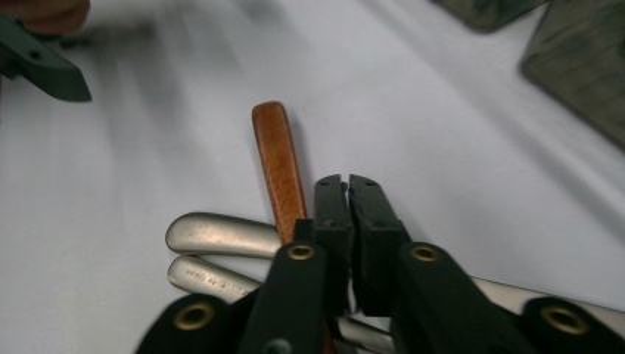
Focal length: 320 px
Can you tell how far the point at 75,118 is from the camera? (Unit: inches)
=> 7.4
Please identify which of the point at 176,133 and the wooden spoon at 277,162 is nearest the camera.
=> wooden spoon at 277,162
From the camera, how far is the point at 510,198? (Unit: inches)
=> 4.9
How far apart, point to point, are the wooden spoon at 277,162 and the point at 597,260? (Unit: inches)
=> 4.6
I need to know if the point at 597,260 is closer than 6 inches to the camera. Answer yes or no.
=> yes
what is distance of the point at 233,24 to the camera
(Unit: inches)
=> 8.3
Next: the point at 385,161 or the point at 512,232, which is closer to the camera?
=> point at 512,232
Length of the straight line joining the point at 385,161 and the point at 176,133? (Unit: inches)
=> 4.3
